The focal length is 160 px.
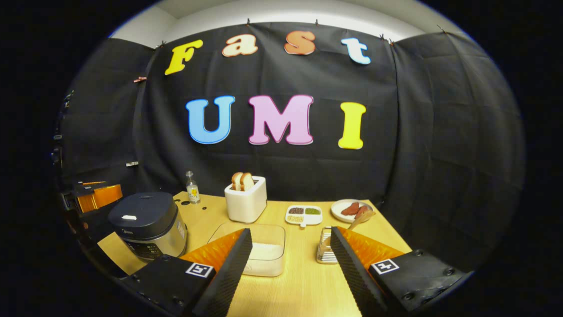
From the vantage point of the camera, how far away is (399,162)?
0.904 m

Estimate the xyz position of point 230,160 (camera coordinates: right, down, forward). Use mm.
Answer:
(-309, 17, 931)

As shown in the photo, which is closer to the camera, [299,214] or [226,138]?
[299,214]

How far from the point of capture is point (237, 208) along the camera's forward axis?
0.618 metres

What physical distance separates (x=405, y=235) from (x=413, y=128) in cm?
84.8

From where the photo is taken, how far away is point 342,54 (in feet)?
2.752

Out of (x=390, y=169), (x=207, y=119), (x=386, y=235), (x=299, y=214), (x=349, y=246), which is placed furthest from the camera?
(x=390, y=169)

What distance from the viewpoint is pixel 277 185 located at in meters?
0.962

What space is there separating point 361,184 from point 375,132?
16.31 inches

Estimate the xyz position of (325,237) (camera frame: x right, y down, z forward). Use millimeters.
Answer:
(135, 282, 433)

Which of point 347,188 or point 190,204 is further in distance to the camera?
point 347,188

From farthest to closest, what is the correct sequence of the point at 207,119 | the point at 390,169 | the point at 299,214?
the point at 390,169 → the point at 207,119 → the point at 299,214

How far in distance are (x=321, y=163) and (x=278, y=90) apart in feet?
1.866

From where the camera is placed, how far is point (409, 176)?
0.811m

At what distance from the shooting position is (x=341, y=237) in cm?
10.7

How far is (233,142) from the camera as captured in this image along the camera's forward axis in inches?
36.00

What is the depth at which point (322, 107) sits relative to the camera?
89.9cm

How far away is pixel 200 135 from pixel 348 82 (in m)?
1.025

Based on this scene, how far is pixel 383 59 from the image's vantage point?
838 mm

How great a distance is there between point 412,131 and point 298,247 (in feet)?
3.425

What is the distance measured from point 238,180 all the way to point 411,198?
1066 mm

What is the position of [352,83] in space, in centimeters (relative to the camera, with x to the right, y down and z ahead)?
(46.2, -57.2, 87.8)

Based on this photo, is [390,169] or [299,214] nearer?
[299,214]
